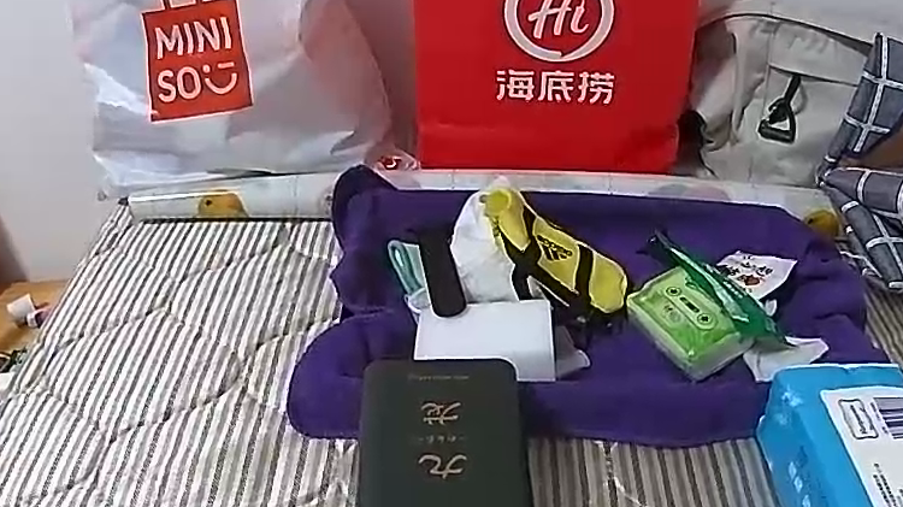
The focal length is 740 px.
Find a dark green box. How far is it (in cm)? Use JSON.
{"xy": [446, 487], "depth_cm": 32.1}
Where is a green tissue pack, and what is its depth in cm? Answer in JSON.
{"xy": [694, 324], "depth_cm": 45.3}
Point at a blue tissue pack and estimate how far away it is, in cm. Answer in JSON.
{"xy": [880, 487], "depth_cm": 33.5}
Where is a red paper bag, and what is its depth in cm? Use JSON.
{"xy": [558, 11], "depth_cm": 53.4}
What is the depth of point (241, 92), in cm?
50.3
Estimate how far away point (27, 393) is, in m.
0.425
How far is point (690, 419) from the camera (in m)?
0.417
